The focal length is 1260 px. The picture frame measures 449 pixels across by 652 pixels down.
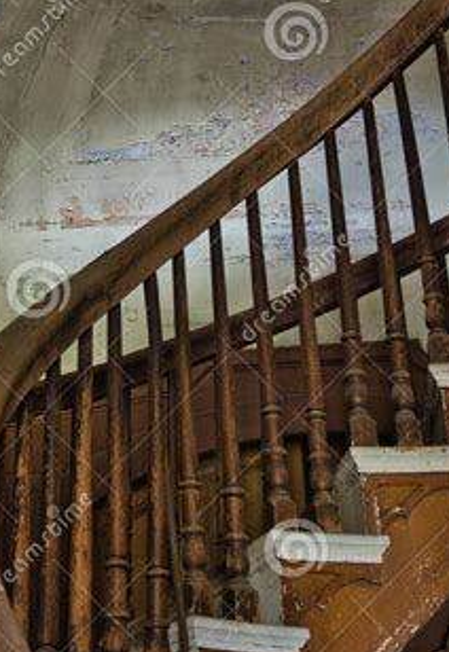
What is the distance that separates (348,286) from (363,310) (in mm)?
2018

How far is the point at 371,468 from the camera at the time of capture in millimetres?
2543

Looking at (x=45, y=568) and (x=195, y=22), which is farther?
(x=195, y=22)

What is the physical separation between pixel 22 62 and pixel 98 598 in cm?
234

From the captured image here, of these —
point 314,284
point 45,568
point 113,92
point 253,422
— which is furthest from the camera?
point 113,92

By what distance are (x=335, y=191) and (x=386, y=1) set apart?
2063 millimetres

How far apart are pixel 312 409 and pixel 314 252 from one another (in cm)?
252

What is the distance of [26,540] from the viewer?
222cm

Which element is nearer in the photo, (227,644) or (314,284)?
(227,644)

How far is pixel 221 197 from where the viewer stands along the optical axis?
2661mm

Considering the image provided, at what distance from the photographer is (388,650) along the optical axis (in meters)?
2.54

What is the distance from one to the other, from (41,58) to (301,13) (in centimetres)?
101

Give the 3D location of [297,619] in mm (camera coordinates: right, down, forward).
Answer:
(137, 553, 2483)

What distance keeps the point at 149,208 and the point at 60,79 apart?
623 millimetres

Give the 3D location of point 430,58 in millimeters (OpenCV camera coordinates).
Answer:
(802, -1037, 4837)

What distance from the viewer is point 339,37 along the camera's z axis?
4.82m

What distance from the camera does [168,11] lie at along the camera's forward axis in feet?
15.3

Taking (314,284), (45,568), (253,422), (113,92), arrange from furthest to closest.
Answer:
(113,92), (253,422), (314,284), (45,568)

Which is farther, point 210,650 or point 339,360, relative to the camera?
point 339,360

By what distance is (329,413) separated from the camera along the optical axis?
4.11m

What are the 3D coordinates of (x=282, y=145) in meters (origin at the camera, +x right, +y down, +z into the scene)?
(0.13, -0.40, 2.74)

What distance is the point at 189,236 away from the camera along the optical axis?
8.60 feet

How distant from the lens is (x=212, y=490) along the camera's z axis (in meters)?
4.12
